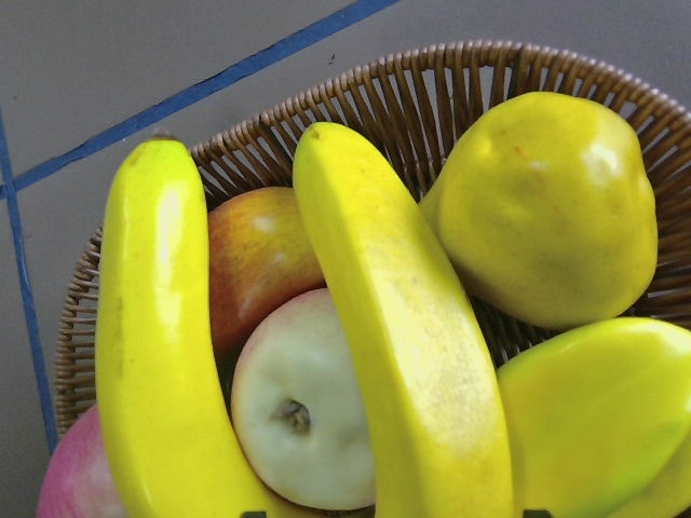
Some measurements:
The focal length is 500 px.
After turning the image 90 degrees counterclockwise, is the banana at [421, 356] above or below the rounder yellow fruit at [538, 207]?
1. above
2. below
2
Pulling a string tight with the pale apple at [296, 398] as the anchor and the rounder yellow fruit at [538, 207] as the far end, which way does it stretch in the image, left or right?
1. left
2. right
2
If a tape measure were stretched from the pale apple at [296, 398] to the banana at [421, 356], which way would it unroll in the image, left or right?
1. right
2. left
1
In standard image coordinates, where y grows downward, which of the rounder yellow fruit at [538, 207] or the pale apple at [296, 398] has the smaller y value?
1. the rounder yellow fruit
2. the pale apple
1
